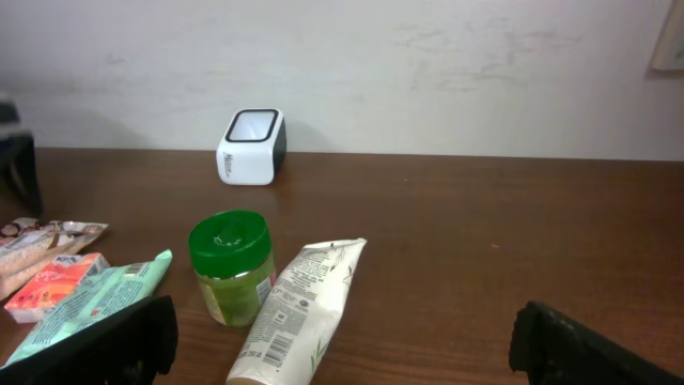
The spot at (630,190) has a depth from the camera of 48 centimeters.
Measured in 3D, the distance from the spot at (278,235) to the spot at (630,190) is 49 centimeters.
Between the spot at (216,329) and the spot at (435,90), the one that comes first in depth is the spot at (216,329).
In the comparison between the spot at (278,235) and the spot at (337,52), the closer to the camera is the spot at (278,235).
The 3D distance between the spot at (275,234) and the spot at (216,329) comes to 14 centimeters.
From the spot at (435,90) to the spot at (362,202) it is 23 centimeters.
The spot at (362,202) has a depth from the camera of 49 centimeters.
